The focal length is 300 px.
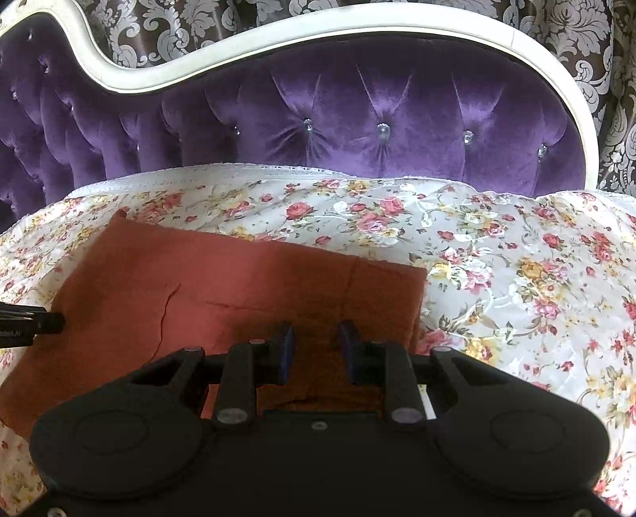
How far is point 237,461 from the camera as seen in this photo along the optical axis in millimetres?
43

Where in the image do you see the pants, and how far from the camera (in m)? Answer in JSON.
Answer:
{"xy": [239, 286], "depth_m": 0.164}

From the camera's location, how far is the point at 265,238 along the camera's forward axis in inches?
9.93

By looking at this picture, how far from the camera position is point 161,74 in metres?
0.341

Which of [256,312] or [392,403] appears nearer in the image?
[392,403]

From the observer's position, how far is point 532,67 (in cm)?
22.6

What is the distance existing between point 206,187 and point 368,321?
27.8 centimetres

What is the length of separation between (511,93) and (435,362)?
12.62 inches

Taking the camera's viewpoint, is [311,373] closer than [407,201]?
Yes

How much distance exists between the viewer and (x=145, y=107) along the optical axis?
1.176 feet

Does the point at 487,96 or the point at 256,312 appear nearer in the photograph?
the point at 256,312

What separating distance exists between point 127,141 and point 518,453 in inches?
22.04

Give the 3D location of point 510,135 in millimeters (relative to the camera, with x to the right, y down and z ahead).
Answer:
(217, -142, 267)

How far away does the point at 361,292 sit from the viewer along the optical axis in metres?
0.143

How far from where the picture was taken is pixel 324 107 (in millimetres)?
302

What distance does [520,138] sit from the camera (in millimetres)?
266

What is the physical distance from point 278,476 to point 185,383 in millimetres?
37

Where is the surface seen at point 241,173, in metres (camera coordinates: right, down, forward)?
(-0.098, -0.103, 0.338)
